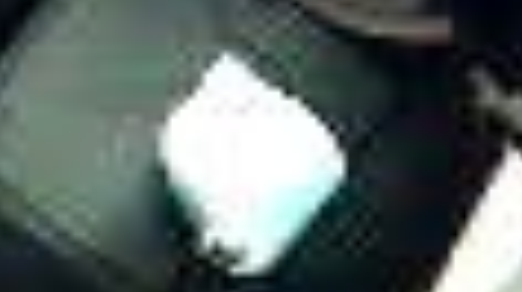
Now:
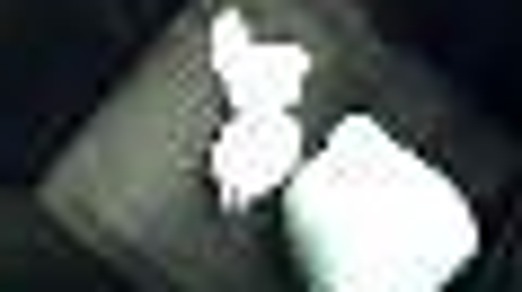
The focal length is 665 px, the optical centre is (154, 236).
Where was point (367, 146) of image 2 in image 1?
[235, 84]
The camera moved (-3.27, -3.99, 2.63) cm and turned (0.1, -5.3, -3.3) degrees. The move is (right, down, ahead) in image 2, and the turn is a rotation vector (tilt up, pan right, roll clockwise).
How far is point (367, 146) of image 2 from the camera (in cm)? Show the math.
In image 1: (235, 84)
Lens distortion: too large to triangulate
Depth: about 41.4 cm
